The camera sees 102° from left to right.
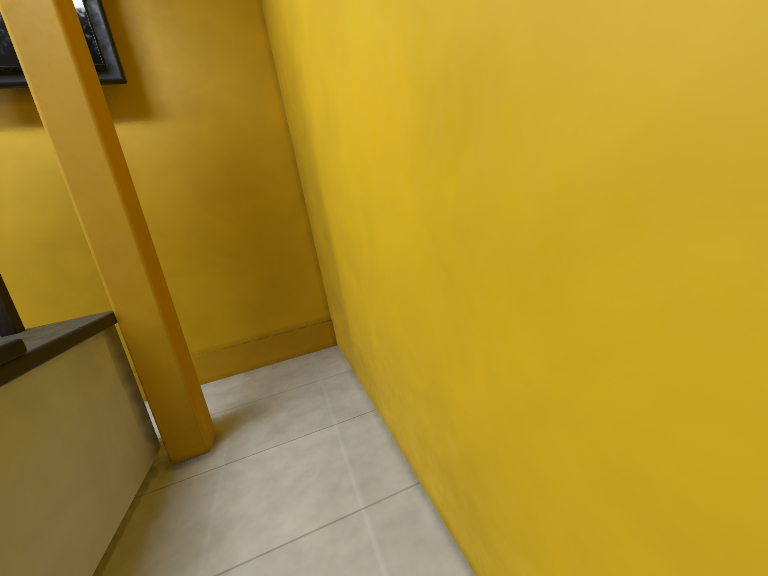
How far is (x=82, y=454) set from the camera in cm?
120.1

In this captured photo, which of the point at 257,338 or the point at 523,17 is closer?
the point at 523,17

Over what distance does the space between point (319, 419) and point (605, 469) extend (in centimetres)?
170.6

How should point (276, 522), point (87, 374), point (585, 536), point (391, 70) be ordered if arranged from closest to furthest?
point (585, 536), point (391, 70), point (276, 522), point (87, 374)

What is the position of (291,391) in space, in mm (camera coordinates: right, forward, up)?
(-668, 2275, -747)

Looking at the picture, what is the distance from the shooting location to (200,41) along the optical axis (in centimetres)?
234.4

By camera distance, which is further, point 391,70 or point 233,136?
point 233,136

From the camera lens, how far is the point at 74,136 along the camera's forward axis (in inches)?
53.68

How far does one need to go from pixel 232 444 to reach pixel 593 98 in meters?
2.119

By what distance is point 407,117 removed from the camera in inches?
27.10

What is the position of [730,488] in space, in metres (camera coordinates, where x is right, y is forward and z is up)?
(0.315, 0.286, -0.182)

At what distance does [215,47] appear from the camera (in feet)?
7.807

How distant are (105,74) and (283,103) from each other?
1.128 metres

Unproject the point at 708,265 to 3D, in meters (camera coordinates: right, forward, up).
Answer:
(0.272, 0.264, 0.019)

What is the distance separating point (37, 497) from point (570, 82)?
167.2 centimetres

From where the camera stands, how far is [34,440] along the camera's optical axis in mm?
1016

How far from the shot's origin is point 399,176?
799mm

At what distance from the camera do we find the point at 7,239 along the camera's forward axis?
215.9cm

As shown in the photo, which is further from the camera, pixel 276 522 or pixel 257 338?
pixel 257 338

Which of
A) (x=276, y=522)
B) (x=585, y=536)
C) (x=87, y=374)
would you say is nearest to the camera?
(x=585, y=536)

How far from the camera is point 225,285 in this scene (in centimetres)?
264.7

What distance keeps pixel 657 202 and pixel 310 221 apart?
265.8 cm

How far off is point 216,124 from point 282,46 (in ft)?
2.782
